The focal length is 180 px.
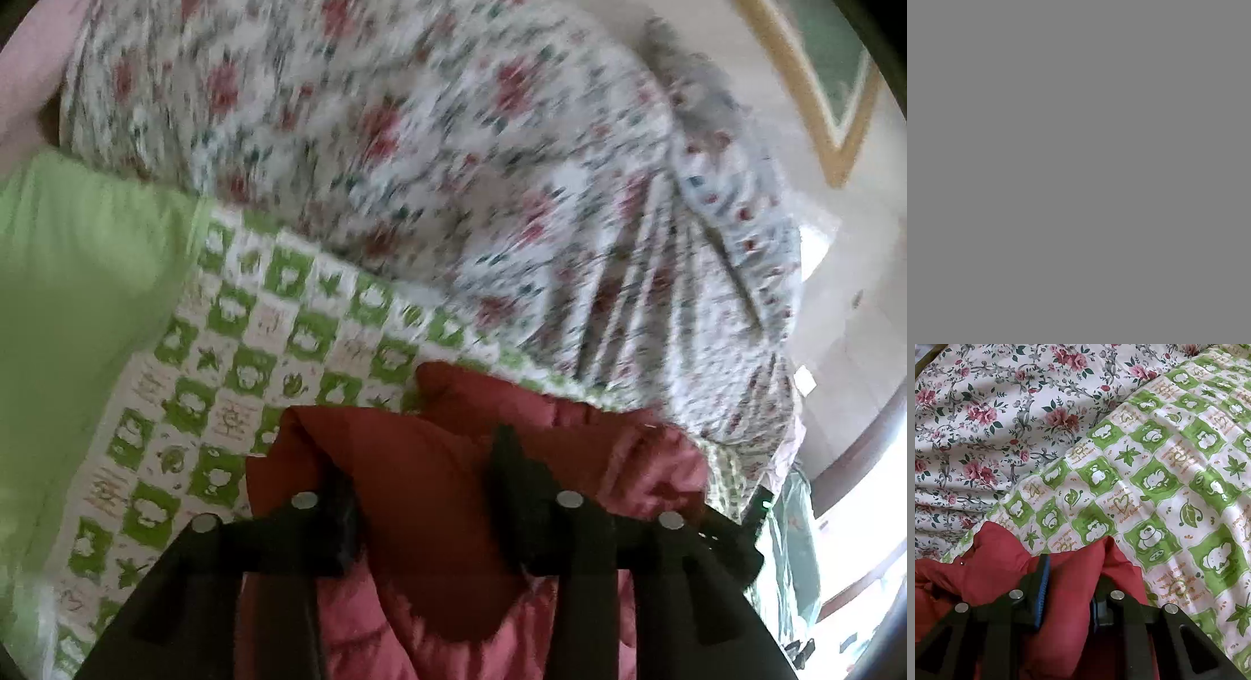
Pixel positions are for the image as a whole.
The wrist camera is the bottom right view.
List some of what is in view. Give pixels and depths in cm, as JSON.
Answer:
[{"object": "floral duvet", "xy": [992, 408], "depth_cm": 19.0}, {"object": "green-checked quilt", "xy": [1195, 476], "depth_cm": 14.4}]

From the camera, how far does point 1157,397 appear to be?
19.5 centimetres

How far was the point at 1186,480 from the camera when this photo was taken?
14.8 cm

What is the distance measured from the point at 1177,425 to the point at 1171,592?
6.80 inches

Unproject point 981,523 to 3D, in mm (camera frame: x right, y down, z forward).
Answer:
(-168, 19, 266)

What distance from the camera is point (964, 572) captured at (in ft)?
0.436

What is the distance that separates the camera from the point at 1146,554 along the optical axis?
5.71 inches

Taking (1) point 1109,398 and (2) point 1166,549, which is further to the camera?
(1) point 1109,398

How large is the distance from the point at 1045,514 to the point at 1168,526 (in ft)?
0.480

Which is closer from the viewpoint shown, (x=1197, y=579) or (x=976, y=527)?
(x=1197, y=579)

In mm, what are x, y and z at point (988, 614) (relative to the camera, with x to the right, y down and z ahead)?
(-41, 47, 64)

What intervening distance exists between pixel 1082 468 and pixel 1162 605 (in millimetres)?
166

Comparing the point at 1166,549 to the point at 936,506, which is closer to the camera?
the point at 1166,549

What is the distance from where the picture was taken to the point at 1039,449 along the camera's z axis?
0.812 feet

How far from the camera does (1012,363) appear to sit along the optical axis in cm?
16.9

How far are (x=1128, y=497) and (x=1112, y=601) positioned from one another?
11.6 cm

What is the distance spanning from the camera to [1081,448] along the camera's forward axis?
0.220 metres

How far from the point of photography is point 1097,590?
89mm
